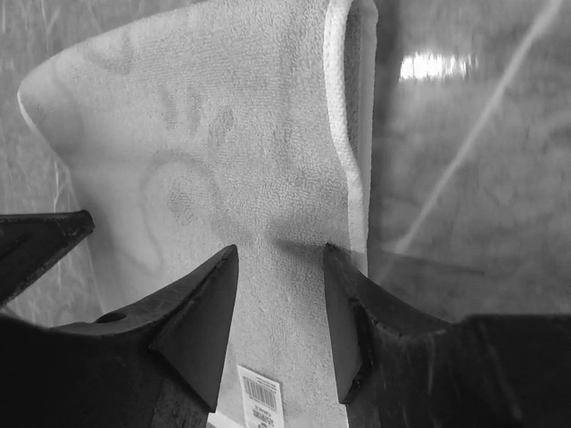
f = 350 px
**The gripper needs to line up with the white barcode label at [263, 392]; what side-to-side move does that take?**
1.1 centimeters left

